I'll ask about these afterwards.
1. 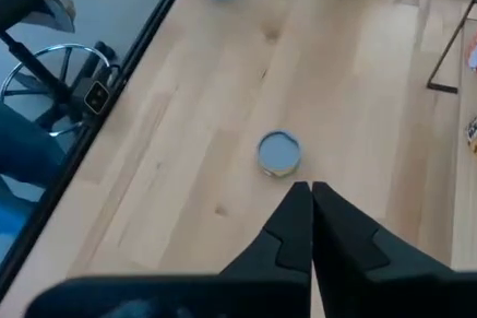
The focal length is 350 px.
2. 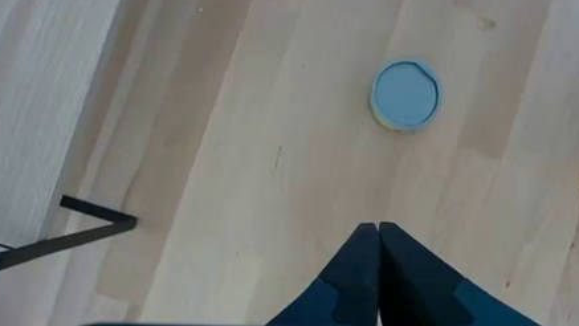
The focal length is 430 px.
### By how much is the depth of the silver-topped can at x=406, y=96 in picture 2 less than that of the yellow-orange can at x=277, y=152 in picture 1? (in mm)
126 millimeters

